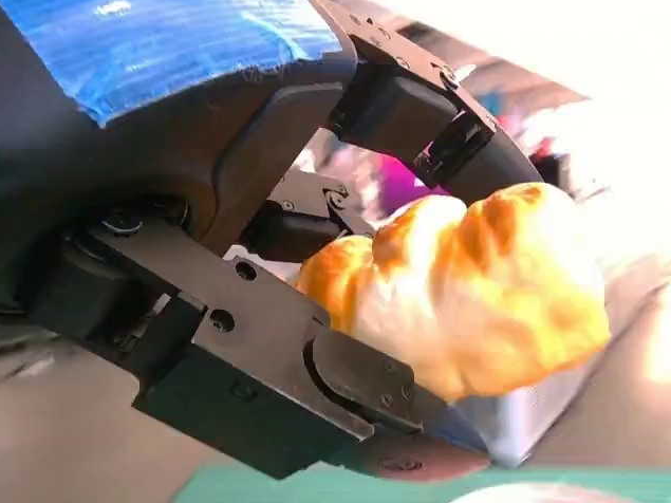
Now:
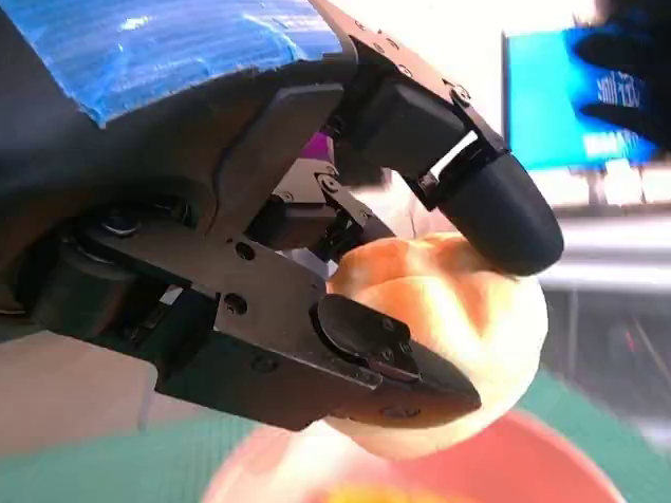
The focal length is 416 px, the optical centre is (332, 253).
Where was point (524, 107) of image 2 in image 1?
out of view
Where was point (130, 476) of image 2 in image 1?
out of view
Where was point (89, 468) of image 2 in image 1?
[278, 489]
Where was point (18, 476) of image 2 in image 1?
[228, 478]
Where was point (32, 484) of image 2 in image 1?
[238, 489]
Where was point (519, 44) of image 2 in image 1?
out of view
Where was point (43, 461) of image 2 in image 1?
[245, 471]
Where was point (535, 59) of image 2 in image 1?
out of view
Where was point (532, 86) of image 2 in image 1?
out of view
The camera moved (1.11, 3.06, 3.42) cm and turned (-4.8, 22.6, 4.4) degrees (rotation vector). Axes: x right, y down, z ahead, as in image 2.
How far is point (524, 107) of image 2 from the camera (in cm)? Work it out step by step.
In image 1: out of view, so can't triangulate
Depth by eye ~ 90.7 cm
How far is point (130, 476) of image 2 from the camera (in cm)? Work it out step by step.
In image 1: out of view, so can't triangulate
Depth by eye ~ 35.1 cm
